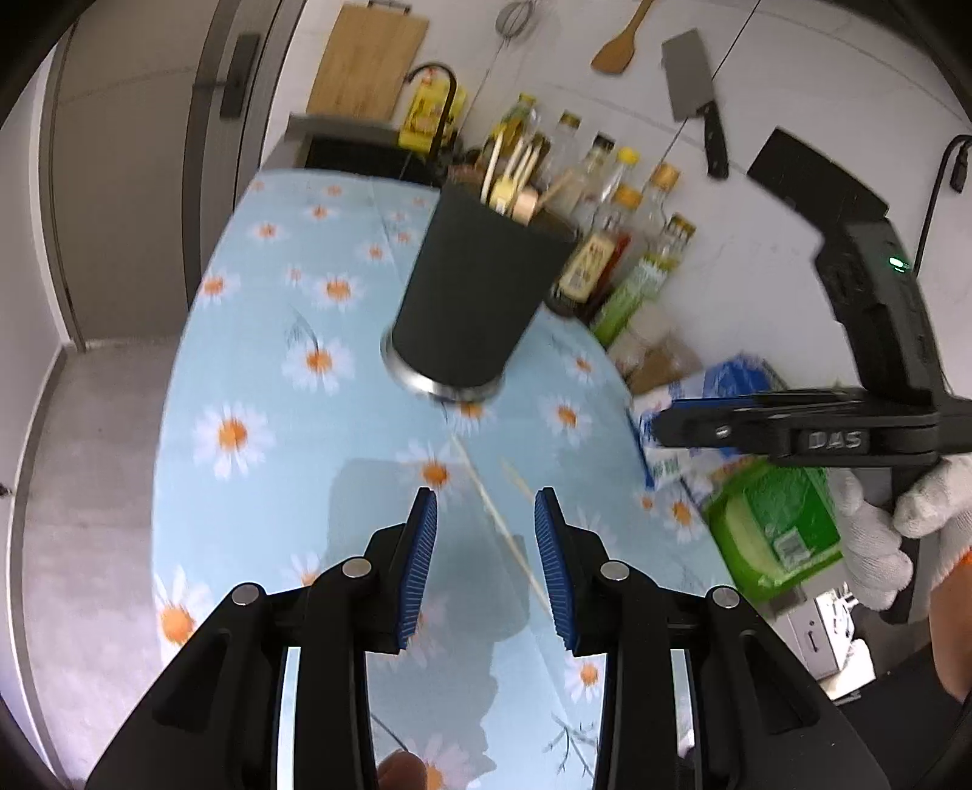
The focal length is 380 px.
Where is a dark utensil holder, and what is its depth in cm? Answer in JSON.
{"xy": [484, 273], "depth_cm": 23.3}
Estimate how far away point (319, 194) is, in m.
0.49
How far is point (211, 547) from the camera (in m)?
0.16
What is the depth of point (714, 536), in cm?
33.9
